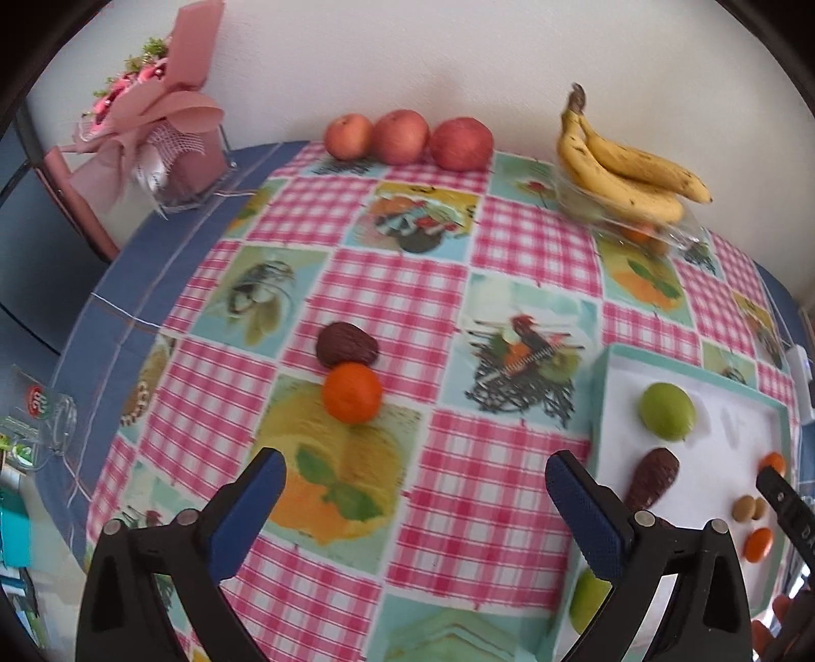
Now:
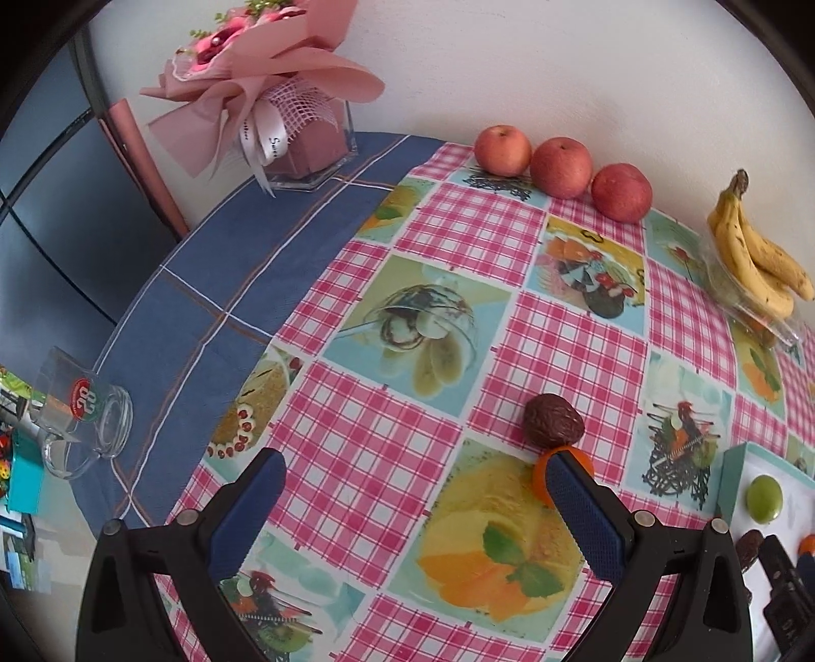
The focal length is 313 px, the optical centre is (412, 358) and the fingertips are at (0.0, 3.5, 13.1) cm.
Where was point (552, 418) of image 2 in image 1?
[335, 340]
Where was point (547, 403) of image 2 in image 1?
[334, 329]
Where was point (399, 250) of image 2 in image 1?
[248, 241]
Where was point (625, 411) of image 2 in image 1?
[438, 331]
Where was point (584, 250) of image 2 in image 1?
[408, 202]
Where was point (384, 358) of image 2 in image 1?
[228, 324]
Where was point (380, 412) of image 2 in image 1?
[223, 365]
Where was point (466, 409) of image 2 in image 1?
[281, 351]
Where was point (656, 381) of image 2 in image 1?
[479, 300]
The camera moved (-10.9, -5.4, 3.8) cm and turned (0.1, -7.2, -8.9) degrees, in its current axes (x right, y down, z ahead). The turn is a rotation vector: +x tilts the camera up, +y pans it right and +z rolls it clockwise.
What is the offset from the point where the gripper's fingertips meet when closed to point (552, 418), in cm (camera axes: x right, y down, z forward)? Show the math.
Match in image 1: (335, 340)
Lens distortion: too large to triangulate
Depth by eye ≈ 17.3 cm
Right of the camera ≈ 8.4 cm
Down from the camera ≈ 3.6 cm
From the fingertips = (right, down, depth) - fingertips = (8.4, 3.6, 17.3) - (0.0, 3.5, 13.1) = (8.4, 0.1, 4.2) cm
Is that point where the fingertips would close? no
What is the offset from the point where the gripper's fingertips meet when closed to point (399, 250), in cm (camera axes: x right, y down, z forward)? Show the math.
Match in image 1: (248, 241)
Lens distortion: too large to triangulate
Depth by eye ≈ 27.9 cm
Right of the camera ≈ -1.2 cm
Down from the camera ≈ -10.0 cm
From the fingertips = (right, down, depth) - fingertips = (-1.2, -10.0, 27.9) - (0.0, 3.5, 13.1) = (-1.2, -13.5, 14.8) cm
Is that point where the fingertips would close? no
